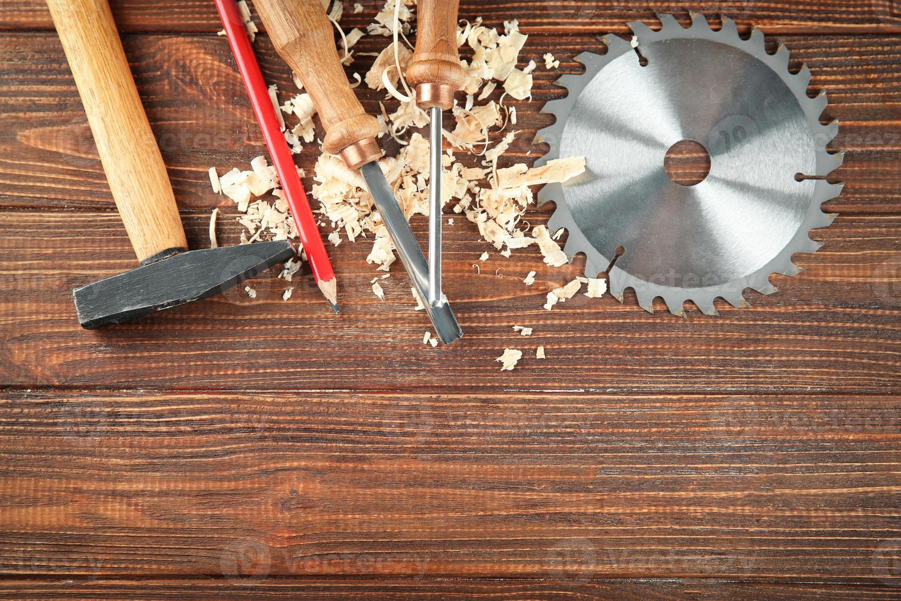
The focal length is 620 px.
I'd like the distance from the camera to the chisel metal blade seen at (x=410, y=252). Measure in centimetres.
30.8 centimetres
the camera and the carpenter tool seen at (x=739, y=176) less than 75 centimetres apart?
yes
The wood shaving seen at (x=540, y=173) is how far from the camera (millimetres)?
331 millimetres
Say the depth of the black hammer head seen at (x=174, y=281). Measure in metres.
0.305 metres
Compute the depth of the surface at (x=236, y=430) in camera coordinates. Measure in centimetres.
33.0 centimetres
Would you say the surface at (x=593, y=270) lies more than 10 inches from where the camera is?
yes
